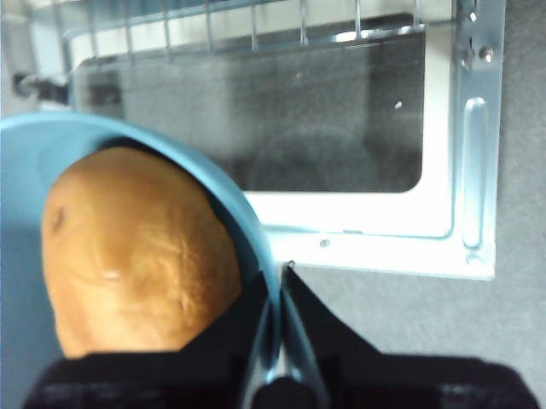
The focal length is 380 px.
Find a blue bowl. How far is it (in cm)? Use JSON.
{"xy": [35, 169], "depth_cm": 14.1}
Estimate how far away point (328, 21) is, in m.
0.240
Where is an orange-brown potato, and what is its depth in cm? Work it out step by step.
Position in the image: (136, 250)
Edges: (43, 256), (232, 242)
Size in the image = √((232 - 43)² + (256 - 242)²) = 190 px
Actual size ≈ 5.8 cm
Distance from the camera = focal length · actual size / size in the image = 380 · 5.8 / 190 = 11.6 cm
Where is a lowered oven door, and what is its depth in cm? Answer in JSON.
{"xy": [460, 213], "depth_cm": 19.2}
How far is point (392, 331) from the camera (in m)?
0.269
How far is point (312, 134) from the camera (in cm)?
25.9
